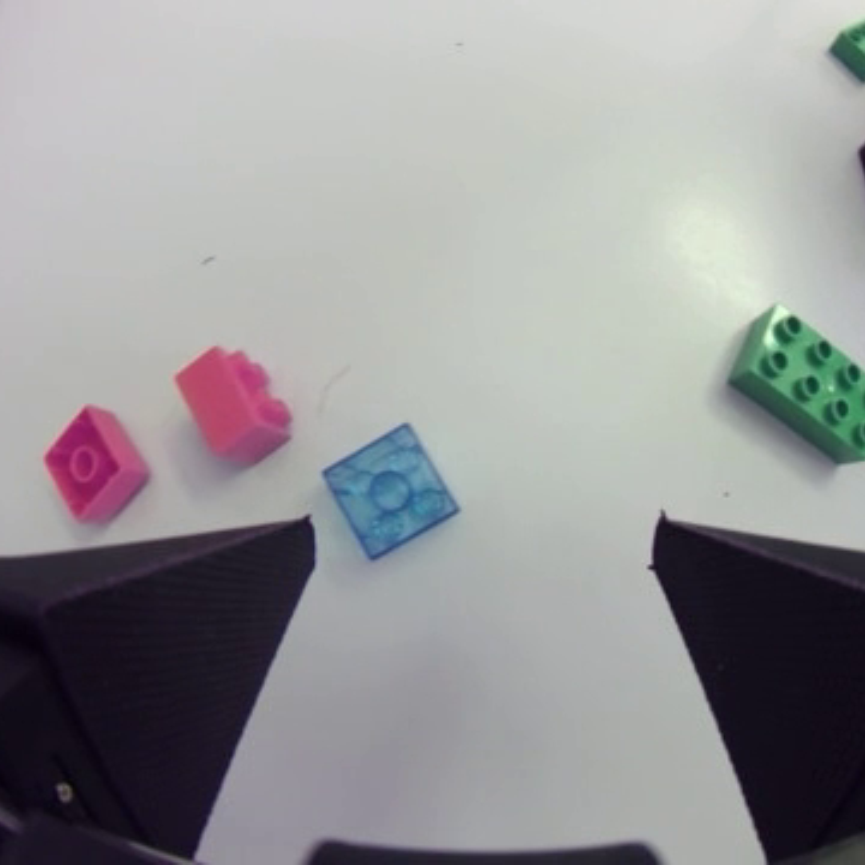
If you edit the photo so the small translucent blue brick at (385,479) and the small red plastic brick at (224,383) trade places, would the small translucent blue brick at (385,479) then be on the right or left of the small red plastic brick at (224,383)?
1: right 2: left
2
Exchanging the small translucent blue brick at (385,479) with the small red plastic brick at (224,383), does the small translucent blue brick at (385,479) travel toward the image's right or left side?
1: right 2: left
2
